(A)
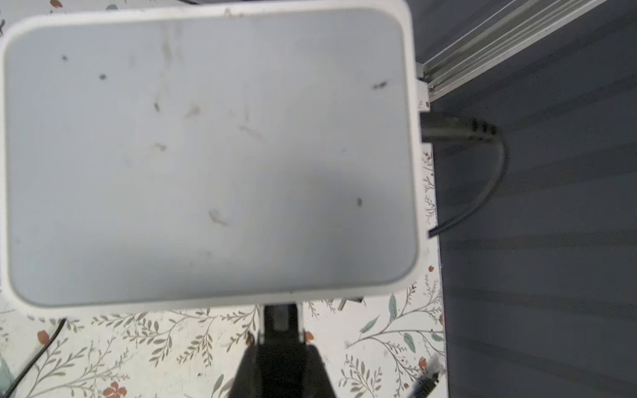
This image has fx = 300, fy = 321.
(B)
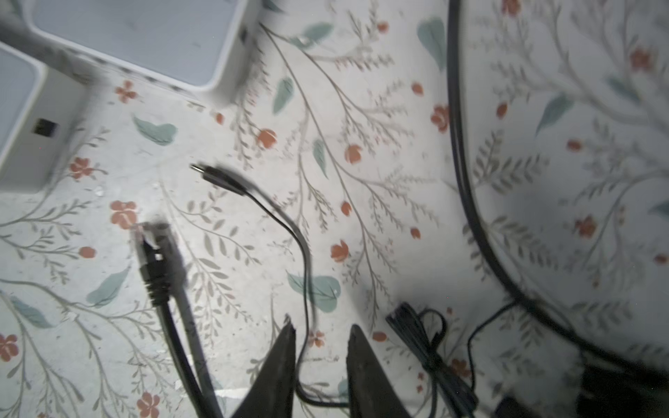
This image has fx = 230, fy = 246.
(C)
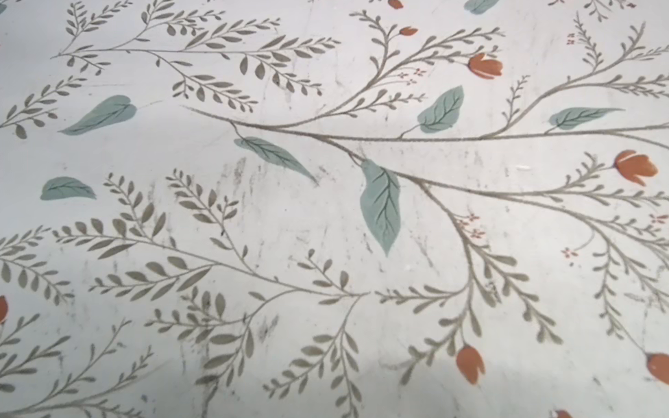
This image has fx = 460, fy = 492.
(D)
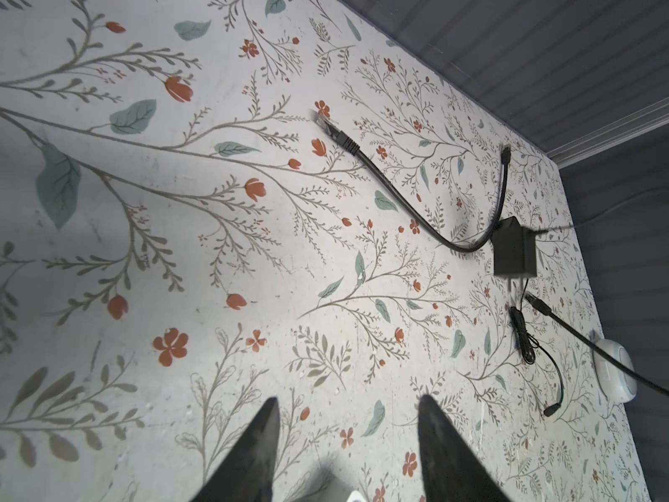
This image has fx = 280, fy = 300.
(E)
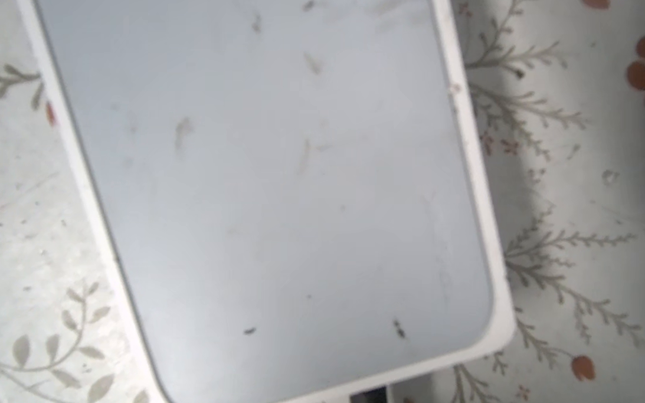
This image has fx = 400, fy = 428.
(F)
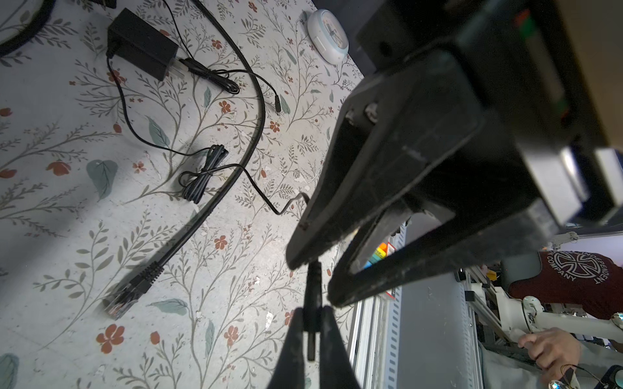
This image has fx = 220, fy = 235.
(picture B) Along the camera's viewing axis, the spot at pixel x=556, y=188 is 0.145 metres out.
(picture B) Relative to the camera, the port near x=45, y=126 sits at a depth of 0.127 metres.
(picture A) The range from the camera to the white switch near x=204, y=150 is 0.077 metres.
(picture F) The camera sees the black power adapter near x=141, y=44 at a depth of 0.211 metres.
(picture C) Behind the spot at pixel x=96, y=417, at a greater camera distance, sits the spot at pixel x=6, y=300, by 0.023 metres.
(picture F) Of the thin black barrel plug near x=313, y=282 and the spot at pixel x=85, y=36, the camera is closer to the thin black barrel plug near x=313, y=282.
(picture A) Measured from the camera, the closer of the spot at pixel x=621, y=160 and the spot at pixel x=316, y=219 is the spot at pixel x=316, y=219.
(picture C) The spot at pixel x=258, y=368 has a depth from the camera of 0.141 metres.
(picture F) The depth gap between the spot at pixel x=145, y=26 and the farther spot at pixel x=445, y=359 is 0.292 metres.
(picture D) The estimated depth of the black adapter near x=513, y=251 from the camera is 0.372 metres.
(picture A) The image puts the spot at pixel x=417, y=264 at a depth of 0.079 metres.
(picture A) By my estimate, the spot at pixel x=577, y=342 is 0.309 metres from the camera.
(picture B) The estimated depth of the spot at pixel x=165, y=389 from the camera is 0.136 metres.
